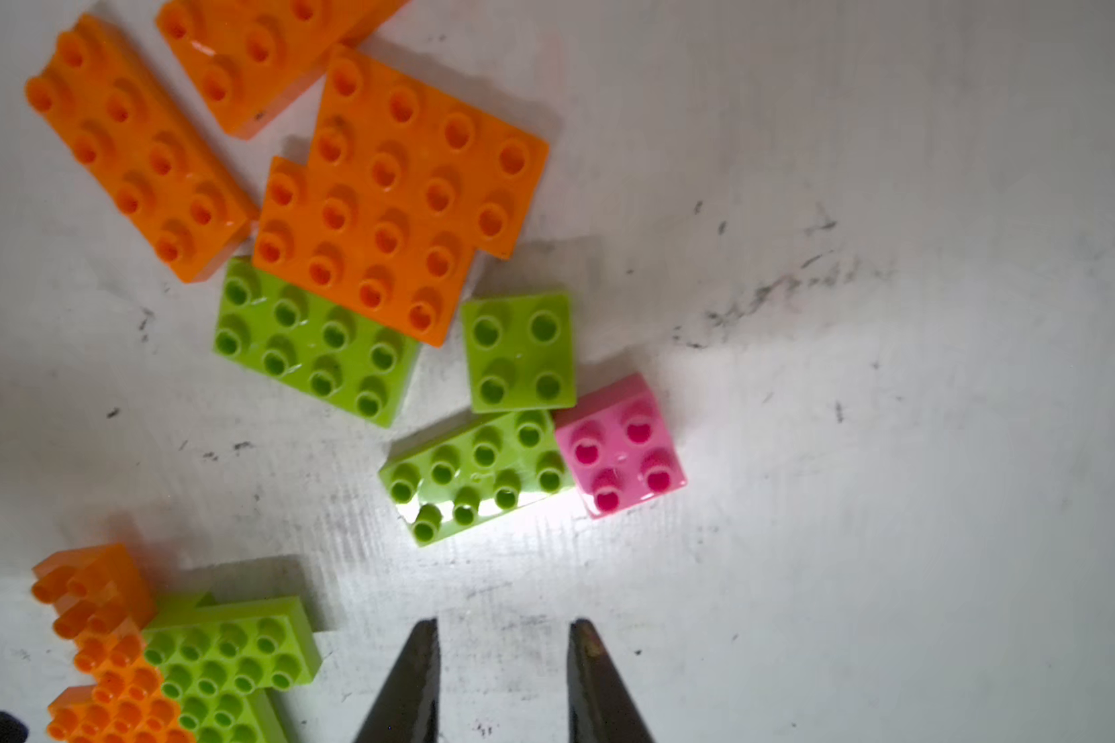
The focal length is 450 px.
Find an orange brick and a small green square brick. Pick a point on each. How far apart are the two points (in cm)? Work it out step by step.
Orange brick: pixel (97, 93), depth ≈ 13.3 cm
Small green square brick: pixel (517, 331), depth ≈ 13.1 cm
Gap across the image ≈ 14.1 cm
Depth gap = 13.3 − 13.1 = 0.2 cm
Total distance = √(gap across the image² + depth gap²) = √(14.1² + 0.2²) = 14.1 cm
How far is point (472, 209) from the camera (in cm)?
13.2
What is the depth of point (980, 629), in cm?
17.3
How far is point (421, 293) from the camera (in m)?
0.138
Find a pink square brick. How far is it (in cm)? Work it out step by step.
Location: (611, 434)
Edge pixels: (569, 466), (666, 427)
Span in pixels = √((666 − 569)² + (466 − 427)²) = 105 px
Actual span ≈ 3.1 cm
Distance = focal length × actual span / span in pixels = 450 × 3.1 / 105 = 13.3 cm
